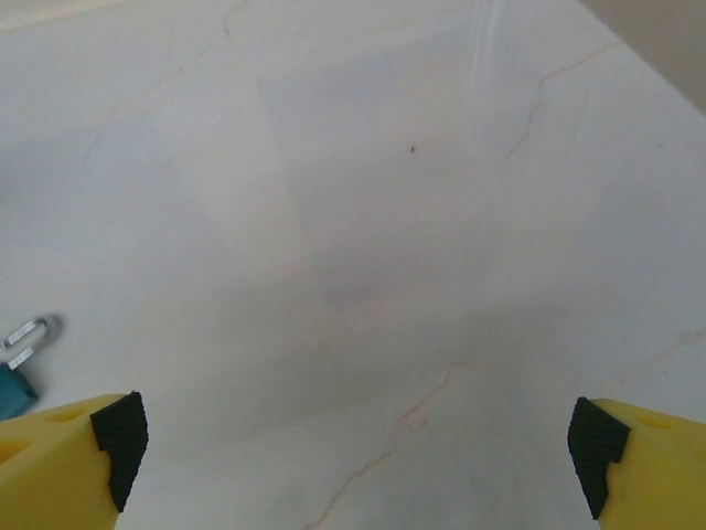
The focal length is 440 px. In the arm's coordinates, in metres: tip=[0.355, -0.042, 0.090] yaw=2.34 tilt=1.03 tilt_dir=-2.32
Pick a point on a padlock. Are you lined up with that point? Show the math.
Padlock: at (19, 358)
Where the gripper would land if it went straight down: (373, 468)
Gap right in the picture ≈ -0.161 m
Gap up in the picture ≈ 0.044 m
Picture right, in the arm's axes = (cos(yaw), sin(yaw)) = (cos(2.34), sin(2.34)) = (-0.696, 0.718)
Picture up, in the arm's axes = (-sin(yaw), cos(yaw)) = (-0.718, -0.696)
Move = gap right × picture right + gap up × picture up = -0.161 × (-0.696, 0.718) + 0.044 × (-0.718, -0.696) = (0.080, -0.146) m
Target = tip + move = (0.355, -0.042) + (0.080, -0.146) = (0.435, -0.188) m
Length of the move = √(0.080² + (-0.146)²) = 0.166 m
Lined up (within 0.02 m)? 0.166 ≥ 0.02, so no
